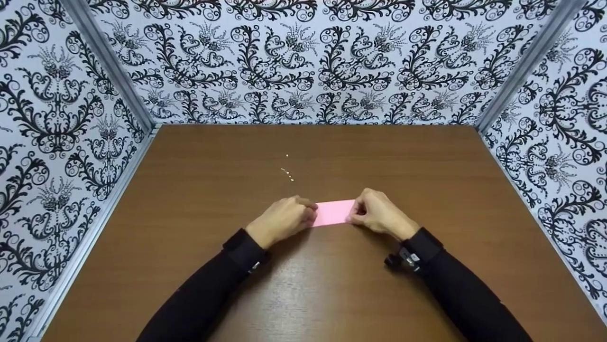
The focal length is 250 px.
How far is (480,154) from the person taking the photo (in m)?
0.777

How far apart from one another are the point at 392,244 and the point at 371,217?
9.1 centimetres

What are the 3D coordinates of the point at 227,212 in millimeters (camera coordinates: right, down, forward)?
(-212, 125, 707)

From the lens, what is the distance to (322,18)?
62.8 cm

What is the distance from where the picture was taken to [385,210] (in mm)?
541

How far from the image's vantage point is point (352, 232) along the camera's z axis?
0.605m

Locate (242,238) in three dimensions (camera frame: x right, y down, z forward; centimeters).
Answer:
(-11.7, 13.7, 48.6)

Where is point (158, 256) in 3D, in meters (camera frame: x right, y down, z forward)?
(-0.397, 0.241, 0.686)

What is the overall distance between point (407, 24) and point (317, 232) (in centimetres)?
57.9

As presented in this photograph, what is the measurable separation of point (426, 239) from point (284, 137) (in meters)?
0.542

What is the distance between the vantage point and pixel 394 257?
0.540m

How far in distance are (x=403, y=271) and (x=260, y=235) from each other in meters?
0.313

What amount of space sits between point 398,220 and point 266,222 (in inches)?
10.80

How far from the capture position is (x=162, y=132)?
33.30 inches

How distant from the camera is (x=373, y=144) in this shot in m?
0.839

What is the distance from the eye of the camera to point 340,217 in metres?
0.635

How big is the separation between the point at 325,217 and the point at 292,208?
132 millimetres

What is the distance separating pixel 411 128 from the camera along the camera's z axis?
89.1 cm
